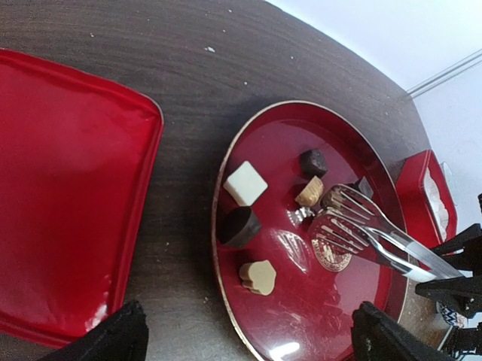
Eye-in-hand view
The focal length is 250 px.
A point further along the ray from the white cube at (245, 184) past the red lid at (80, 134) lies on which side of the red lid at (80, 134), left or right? Left.
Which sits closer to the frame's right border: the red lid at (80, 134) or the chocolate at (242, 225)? The chocolate.
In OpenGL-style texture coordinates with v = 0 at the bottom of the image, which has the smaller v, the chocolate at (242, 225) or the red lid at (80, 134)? The chocolate.
